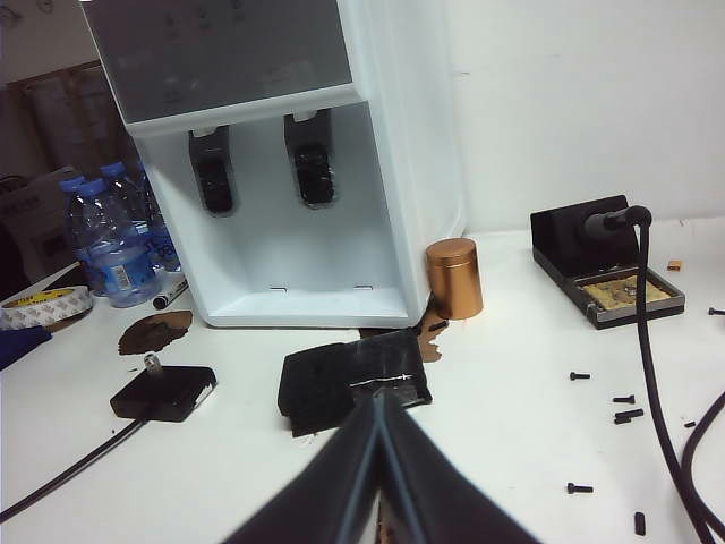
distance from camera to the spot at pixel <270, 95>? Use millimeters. about 400 millimeters
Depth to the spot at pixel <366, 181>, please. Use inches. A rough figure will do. about 18 inches
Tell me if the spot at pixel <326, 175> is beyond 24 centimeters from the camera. yes
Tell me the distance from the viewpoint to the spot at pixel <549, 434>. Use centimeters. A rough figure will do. about 32 centimeters
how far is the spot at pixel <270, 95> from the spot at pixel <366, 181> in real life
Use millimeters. about 108 millimeters
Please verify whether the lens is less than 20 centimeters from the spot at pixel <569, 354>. no
